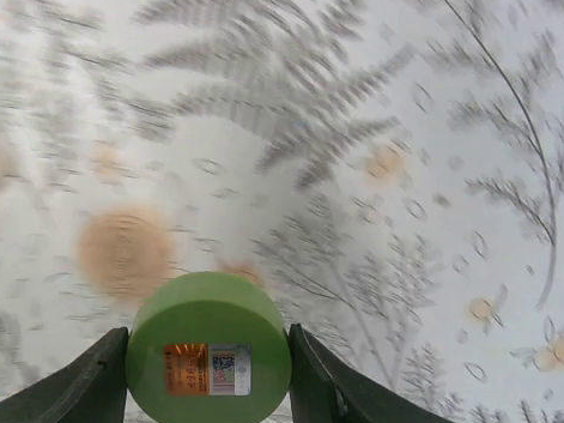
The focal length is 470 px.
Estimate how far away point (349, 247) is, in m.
0.207
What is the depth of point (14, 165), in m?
0.217
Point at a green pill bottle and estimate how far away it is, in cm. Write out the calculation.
Pixel: (207, 351)
Opposite edges: (127, 354), (289, 354)
Size in the image = 289 - 127 = 162 px
Real size ≈ 4.6 cm
Distance = focal length × real size / size in the image = 470 × 4.6 / 162 = 13.3 cm
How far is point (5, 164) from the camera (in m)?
0.217
